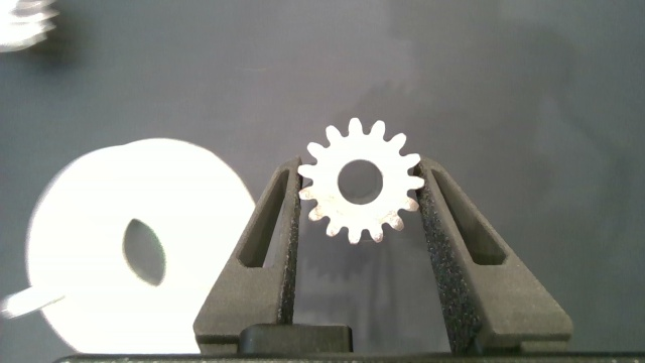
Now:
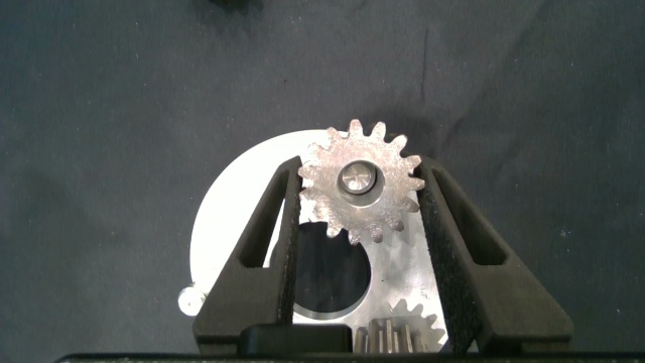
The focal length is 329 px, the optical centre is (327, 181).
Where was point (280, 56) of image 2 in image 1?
[108, 94]
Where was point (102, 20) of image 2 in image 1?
out of view
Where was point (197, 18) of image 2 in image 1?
[46, 77]
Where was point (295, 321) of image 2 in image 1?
[148, 291]
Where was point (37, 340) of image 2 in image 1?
out of view
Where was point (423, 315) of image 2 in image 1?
hidden
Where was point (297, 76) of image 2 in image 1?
[122, 105]
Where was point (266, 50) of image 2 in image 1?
[98, 91]
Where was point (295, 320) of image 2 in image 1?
[148, 291]
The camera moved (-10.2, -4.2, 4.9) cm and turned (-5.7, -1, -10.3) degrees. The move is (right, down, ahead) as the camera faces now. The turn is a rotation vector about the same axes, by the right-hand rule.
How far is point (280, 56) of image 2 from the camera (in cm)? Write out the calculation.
Match in image 1: (108, 94)
Lens distortion: small
Corrected for the turn = (108, 94) rotated by (5.7, 1, 10.3) degrees = (131, 20)
Disparity in x = 131 - 280 = -149 px
Pixels from centre = 131 - 327 = -196 px
Depth = (focal length * move right - pixels from centre * move ahead) / disparity = (329 * (-10.2) - (-196) * 4.9) / (-149) = (-3355.8 - (-960.4)) / (-149) = -2395.4 / (-149) = 16.1 cm
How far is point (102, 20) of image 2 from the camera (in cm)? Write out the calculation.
Match in image 1: out of view, so can't triangulate
Depth by eye ~ 17.2 cm
